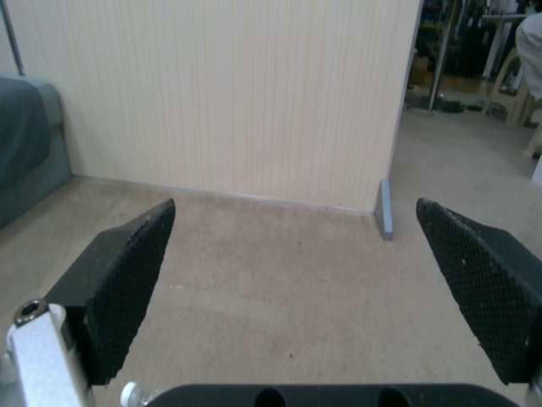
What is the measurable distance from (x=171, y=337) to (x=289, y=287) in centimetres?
31.2

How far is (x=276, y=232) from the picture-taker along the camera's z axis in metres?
0.944

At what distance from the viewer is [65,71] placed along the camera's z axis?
39.00 inches

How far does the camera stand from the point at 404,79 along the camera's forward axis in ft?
2.921

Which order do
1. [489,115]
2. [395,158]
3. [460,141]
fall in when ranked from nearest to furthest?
[395,158] → [460,141] → [489,115]

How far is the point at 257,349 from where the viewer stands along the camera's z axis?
605 mm

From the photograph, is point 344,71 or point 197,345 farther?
point 344,71

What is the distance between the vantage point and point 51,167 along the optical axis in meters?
1.030

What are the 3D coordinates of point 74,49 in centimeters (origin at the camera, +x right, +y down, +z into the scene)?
(-69.6, -40.6, 95.7)

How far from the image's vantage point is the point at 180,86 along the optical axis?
0.970 metres

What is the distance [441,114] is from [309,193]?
6.663ft

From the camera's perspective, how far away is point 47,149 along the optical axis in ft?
3.238

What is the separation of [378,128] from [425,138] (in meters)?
1.144

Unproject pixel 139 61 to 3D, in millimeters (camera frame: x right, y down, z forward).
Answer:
(-461, -370, 951)

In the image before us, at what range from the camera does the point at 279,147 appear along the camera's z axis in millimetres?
1018

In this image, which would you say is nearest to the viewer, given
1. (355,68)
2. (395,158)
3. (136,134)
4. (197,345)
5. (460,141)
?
(197,345)

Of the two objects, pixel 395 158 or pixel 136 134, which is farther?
pixel 395 158

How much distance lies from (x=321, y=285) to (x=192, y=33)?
0.723 meters

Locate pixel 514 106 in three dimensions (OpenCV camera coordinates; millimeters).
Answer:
(2074, -622, 2334)

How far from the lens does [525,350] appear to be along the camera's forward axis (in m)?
0.073

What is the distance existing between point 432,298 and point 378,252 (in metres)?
0.186

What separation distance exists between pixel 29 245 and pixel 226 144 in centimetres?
65.7

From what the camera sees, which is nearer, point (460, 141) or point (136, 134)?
point (136, 134)
